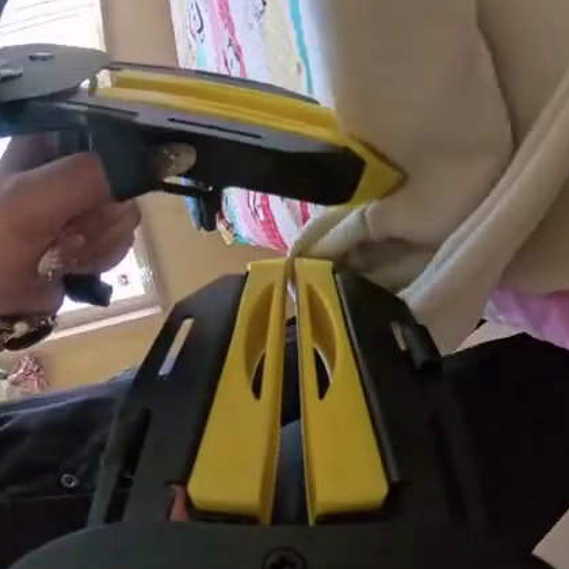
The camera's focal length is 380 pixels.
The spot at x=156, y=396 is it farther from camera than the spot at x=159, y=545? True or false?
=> true
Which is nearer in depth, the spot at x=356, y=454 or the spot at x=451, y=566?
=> the spot at x=451, y=566
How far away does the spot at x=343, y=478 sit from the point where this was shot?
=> ~6.2 cm
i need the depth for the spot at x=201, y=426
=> ~7.0 cm
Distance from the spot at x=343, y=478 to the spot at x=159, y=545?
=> ~3.3 cm
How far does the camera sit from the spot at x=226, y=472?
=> ~6.3 cm
